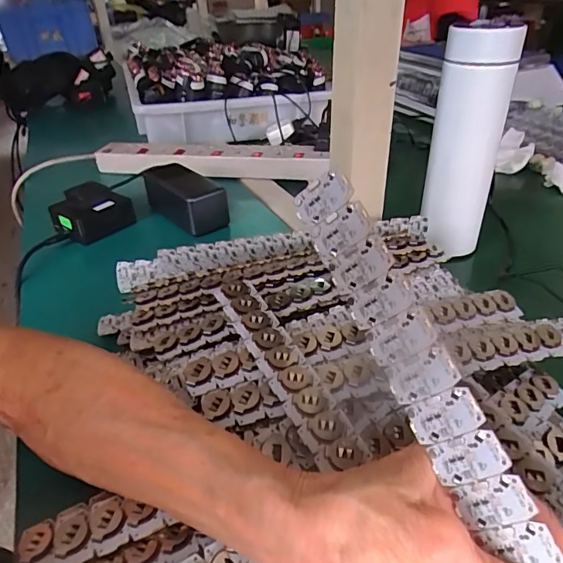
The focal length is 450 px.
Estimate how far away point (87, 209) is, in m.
0.528
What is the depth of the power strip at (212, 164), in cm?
69.1
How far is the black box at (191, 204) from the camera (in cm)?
57.4
